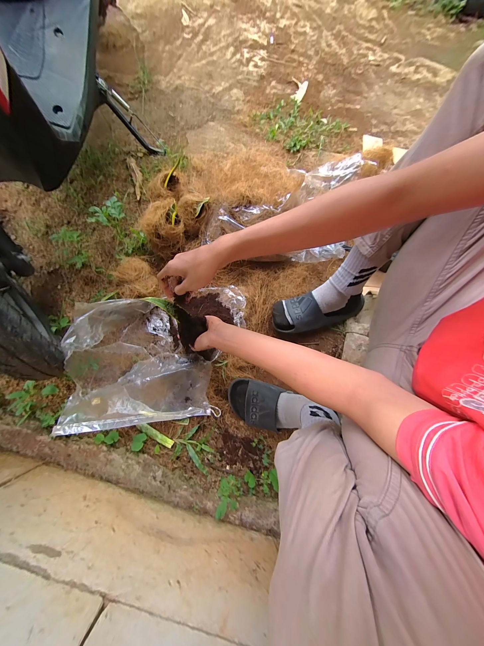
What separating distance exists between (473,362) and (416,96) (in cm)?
119.1

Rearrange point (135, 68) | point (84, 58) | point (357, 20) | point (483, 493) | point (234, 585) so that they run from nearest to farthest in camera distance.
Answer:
point (483, 493), point (234, 585), point (84, 58), point (135, 68), point (357, 20)

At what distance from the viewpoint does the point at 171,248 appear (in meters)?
0.581

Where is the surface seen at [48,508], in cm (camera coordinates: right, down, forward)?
(-35.5, 34.0, 37.4)

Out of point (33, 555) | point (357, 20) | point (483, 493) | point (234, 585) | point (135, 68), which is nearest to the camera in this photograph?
point (483, 493)

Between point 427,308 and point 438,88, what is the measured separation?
1.136m

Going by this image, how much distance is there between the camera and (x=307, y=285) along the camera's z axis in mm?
655

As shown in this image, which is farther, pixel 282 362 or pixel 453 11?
pixel 453 11

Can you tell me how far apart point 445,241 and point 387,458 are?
35.1 cm

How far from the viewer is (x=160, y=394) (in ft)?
1.812

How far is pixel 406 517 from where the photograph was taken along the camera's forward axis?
0.149 meters

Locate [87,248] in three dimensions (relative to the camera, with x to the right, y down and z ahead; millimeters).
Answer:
(-493, -238, 653)

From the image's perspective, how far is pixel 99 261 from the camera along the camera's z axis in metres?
0.644

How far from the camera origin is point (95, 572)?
30.0cm

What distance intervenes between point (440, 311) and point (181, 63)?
1.272 meters

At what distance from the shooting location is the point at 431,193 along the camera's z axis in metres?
0.236

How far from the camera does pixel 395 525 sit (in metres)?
0.142

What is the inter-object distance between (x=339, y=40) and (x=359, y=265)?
113.0cm

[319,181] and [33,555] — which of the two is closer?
[33,555]

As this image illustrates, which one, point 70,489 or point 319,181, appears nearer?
point 70,489

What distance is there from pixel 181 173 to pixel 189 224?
0.208 metres

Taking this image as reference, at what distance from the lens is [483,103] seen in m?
0.263

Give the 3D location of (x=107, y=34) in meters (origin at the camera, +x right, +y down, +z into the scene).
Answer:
(-0.565, -1.210, 0.857)
